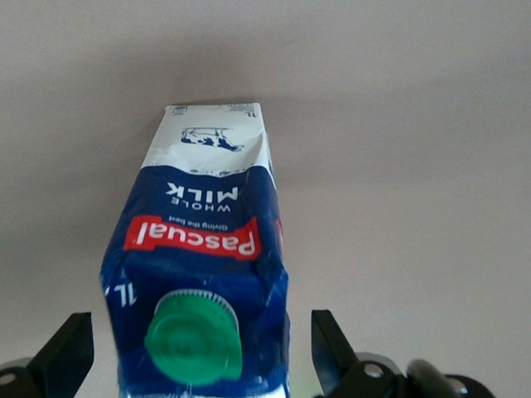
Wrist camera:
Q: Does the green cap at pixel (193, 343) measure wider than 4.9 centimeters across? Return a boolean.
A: false
